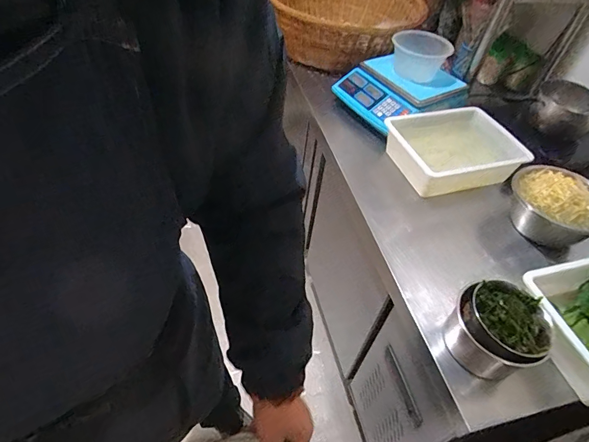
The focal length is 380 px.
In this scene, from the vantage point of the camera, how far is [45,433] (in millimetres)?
359

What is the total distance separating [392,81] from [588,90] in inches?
22.21

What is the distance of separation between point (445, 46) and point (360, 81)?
0.812 ft

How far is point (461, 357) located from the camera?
68.2 centimetres

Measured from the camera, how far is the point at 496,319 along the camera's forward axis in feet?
2.063

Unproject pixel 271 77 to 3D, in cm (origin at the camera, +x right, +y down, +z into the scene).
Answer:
(-1.9, -11.9, 31.5)

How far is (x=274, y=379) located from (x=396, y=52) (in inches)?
38.17

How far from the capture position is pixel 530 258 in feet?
2.790

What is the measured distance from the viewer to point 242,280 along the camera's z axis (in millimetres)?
431

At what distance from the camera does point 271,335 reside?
424 mm

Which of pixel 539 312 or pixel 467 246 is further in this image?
pixel 467 246

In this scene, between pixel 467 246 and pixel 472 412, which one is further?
pixel 467 246

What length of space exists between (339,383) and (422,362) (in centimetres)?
77.4

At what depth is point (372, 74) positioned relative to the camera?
3.704 feet

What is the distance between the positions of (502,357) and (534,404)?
111mm

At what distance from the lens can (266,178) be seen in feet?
1.261

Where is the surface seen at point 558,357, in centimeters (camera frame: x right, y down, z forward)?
(45.7, 23.6, 65.7)

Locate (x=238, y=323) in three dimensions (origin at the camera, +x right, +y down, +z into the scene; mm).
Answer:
(-67, 122, 451)

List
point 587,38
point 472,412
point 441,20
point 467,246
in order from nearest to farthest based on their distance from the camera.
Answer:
point 472,412
point 467,246
point 587,38
point 441,20

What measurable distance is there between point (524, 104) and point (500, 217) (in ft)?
1.358

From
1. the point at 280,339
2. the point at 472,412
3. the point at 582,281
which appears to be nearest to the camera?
the point at 280,339

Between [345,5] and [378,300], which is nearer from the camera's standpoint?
[378,300]

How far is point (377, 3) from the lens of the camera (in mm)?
1483
